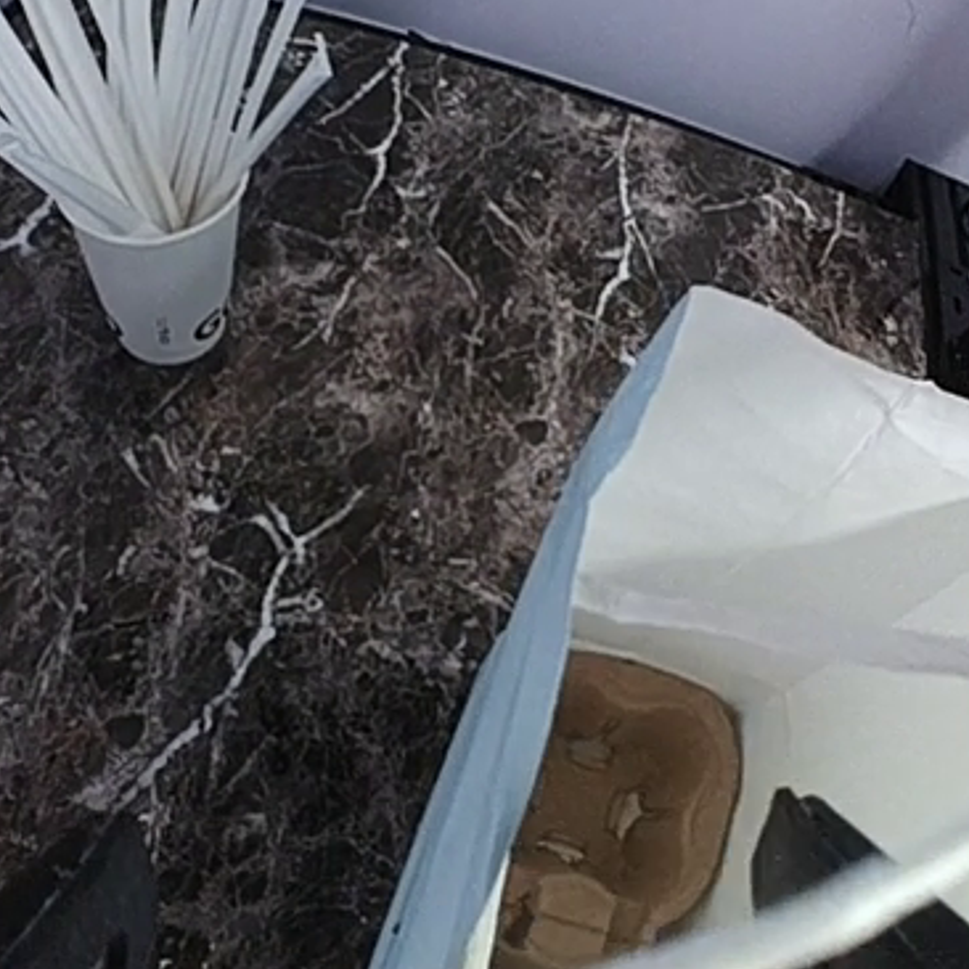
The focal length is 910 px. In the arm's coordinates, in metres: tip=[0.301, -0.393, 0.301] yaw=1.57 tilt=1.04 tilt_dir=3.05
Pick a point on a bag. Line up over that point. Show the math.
Bag: at (795, 528)
Where the gripper would land: (347, 914)
Offset right in the picture ≈ 0.104 m
Offset up in the picture ≈ 0.087 m
Picture right, in the arm's axes = (cos(yaw), sin(yaw)) = (cos(1.57), sin(1.57)) = (0.001, 1.000)
Picture up, in the arm's axes = (-sin(yaw), cos(yaw)) = (-1.000, 0.001)
Move = offset right × picture right + offset up × picture up = 0.104 × (0.001, 1.000) + 0.087 × (-1.000, 0.001) = (-0.087, 0.104) m
New position = tip + move = (0.301, -0.393) + (-0.087, 0.104) = (0.214, -0.289) m
Distance to move = √((-0.087)² + 0.104²) = 0.136 m
Lined up to begin with (within 0.02 m)? 0.136 ≥ 0.02, so no
